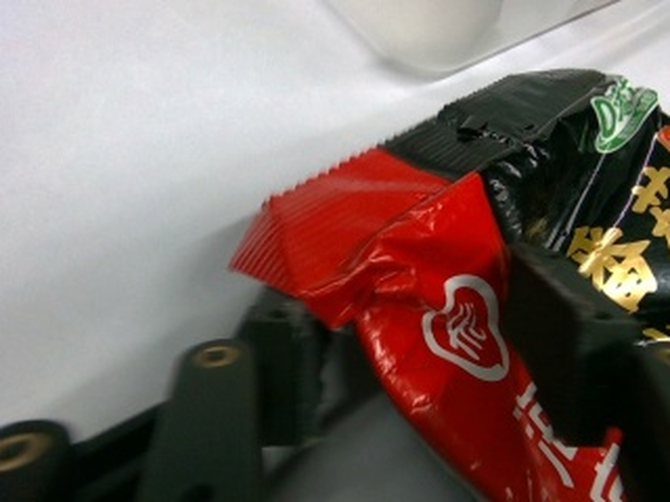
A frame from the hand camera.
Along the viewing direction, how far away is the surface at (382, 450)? About 9.9cm
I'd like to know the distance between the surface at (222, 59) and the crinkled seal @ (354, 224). About 9.2cm
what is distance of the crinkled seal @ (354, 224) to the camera About 8.2cm
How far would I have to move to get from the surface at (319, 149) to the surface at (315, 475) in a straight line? About 8.7cm
